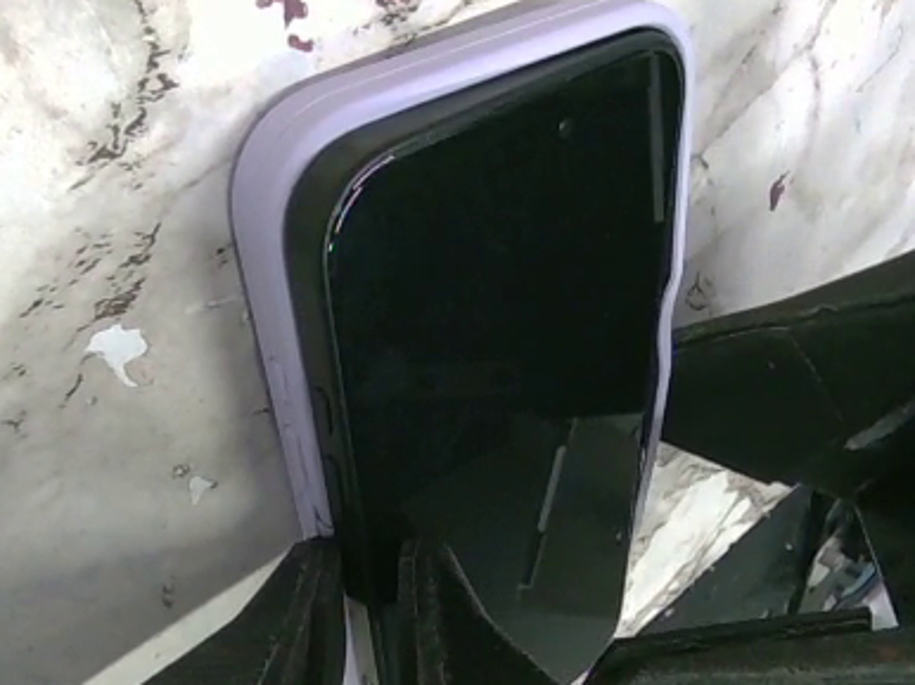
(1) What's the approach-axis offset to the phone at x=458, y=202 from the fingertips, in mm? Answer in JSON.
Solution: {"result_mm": 19}
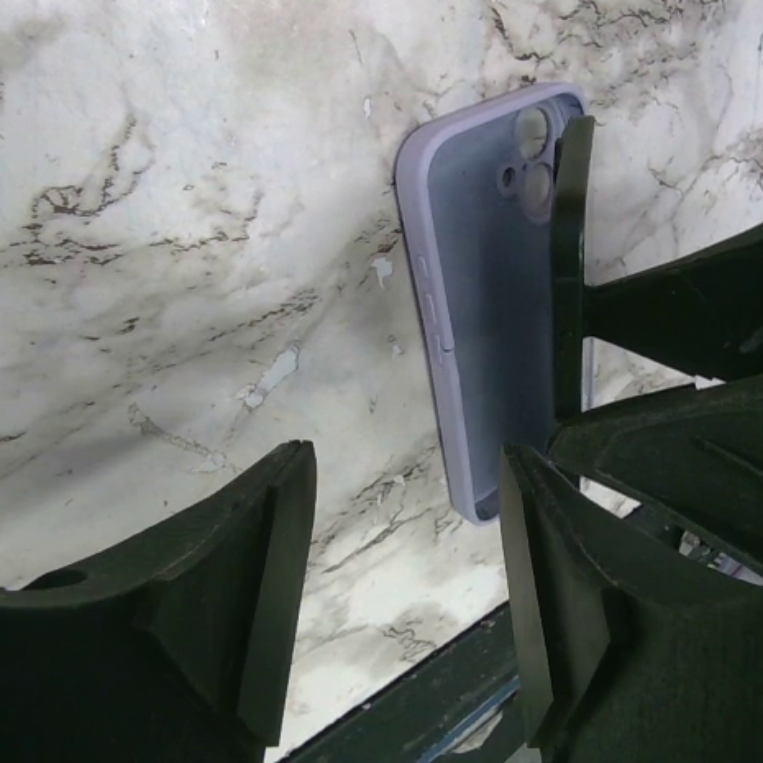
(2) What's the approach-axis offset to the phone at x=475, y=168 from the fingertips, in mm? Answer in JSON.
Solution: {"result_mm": 87}
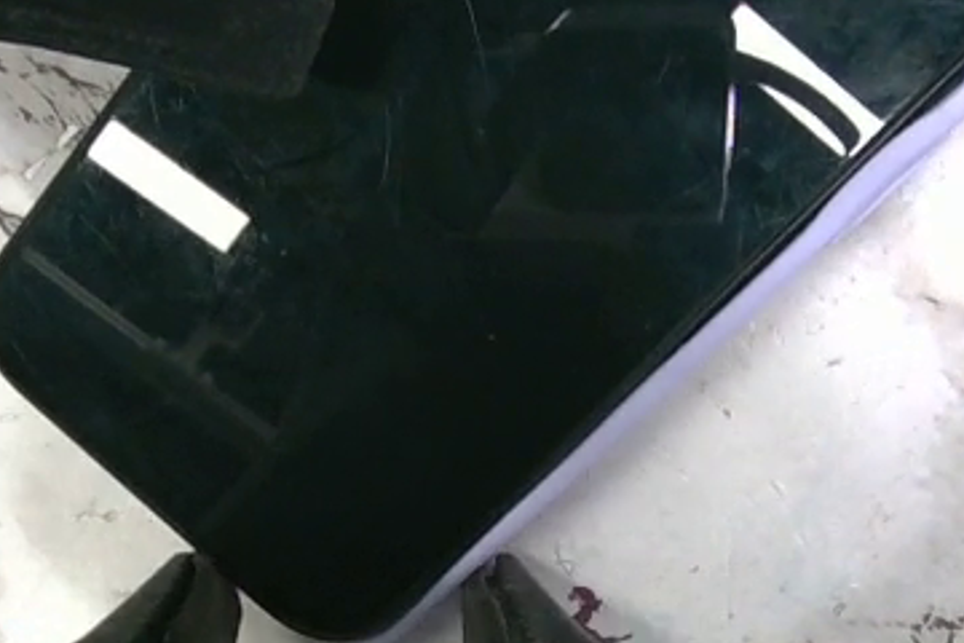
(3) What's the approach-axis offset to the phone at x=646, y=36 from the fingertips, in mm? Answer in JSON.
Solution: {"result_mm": 34}
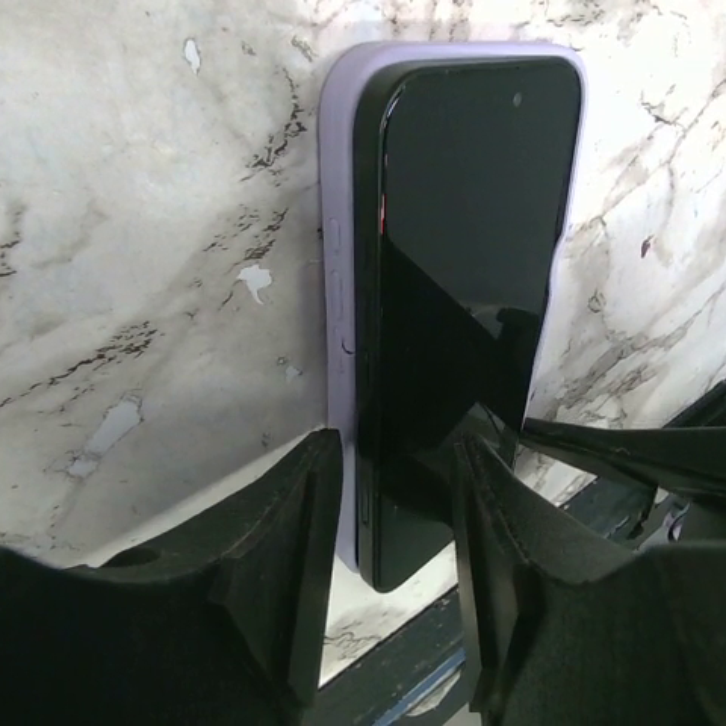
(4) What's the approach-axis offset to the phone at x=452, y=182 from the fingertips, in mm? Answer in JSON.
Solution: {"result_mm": 36}
